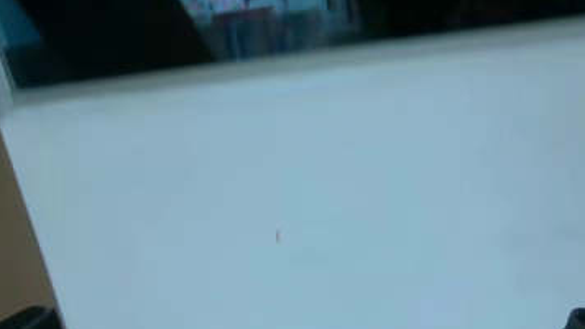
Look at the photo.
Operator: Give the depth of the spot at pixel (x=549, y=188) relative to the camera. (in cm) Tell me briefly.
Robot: It's about 58.5cm away.
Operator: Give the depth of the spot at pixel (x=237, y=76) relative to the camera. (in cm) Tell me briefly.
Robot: It's about 63.0cm away.
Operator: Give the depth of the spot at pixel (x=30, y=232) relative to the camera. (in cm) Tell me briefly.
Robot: It's about 75.2cm away.
